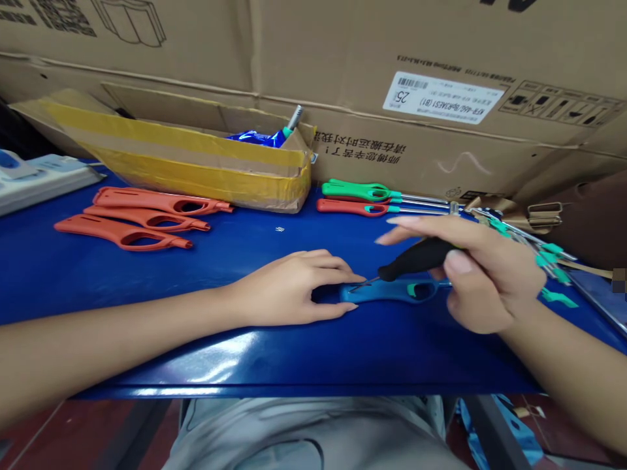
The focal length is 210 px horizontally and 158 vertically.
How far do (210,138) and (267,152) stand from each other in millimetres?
61

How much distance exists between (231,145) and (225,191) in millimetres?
91

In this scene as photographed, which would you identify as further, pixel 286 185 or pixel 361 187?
pixel 361 187

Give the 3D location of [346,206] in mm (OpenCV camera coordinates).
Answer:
(59, -65, 363)

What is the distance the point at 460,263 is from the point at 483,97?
0.32 meters

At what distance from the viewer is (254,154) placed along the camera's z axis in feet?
0.78

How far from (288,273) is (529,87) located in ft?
1.35

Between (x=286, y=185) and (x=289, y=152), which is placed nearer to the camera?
(x=289, y=152)

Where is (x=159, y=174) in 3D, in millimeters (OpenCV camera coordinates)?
(-203, -107, 297)

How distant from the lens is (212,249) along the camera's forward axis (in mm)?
289

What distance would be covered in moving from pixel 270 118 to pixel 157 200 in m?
0.21

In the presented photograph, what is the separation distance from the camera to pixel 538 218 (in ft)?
1.17

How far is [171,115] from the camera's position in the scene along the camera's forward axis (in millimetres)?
317

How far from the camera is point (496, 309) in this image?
11.2 centimetres

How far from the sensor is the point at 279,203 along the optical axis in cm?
31.3

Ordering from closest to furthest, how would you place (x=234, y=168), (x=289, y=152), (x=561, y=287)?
(x=289, y=152) → (x=234, y=168) → (x=561, y=287)

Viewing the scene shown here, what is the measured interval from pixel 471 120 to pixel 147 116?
0.46 metres

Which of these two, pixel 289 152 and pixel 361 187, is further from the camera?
pixel 361 187

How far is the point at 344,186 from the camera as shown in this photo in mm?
380

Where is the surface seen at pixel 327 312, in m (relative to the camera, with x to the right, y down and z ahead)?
(0.015, 0.103, 0.209)

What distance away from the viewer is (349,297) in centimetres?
23.8

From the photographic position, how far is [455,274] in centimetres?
11.5

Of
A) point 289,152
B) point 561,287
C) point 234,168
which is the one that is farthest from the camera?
point 561,287
